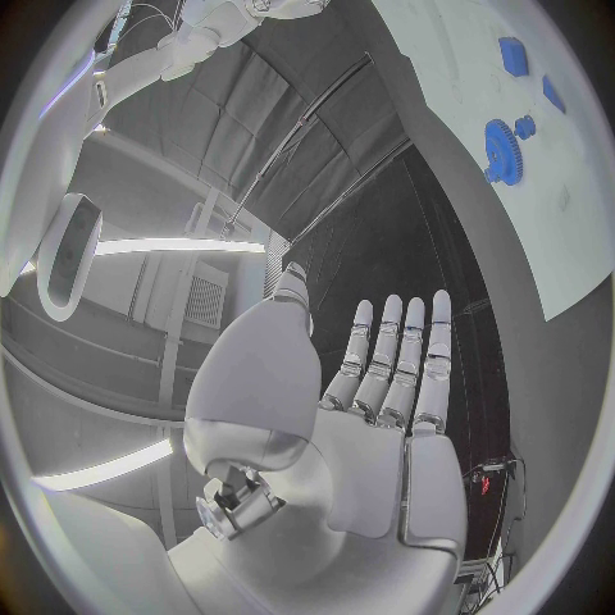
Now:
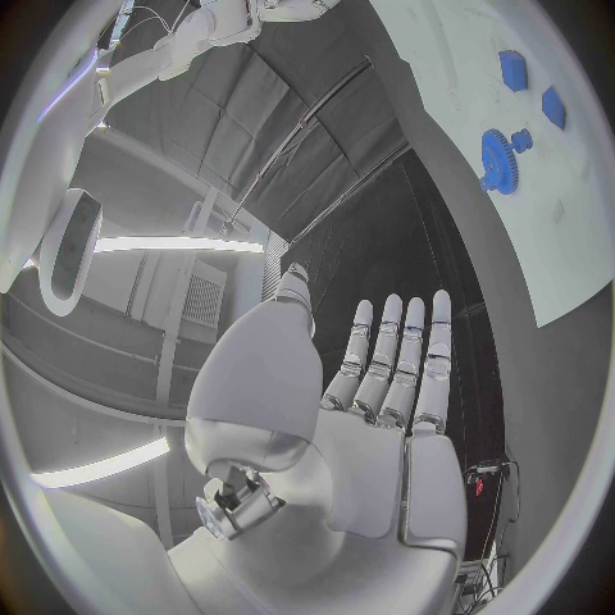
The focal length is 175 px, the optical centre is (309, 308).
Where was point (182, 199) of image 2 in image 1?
[183, 200]
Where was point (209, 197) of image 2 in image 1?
[210, 198]
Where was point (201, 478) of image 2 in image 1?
[202, 478]
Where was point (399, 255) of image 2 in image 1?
[401, 252]
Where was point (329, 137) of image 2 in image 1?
[329, 134]
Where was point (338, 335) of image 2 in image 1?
[339, 335]
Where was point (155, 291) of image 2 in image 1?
[157, 293]
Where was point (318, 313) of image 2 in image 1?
[319, 313]
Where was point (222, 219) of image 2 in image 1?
[223, 220]
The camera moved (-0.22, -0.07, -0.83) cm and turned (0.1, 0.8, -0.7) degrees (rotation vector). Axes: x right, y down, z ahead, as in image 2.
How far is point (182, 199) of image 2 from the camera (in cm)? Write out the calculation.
In image 1: (183, 200)
Lens distortion: too large to triangulate
Estimated depth ≈ 190.8 cm
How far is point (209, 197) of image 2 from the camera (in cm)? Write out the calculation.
In image 1: (210, 198)
Lens distortion: too large to triangulate
Estimated depth ≈ 203.0 cm
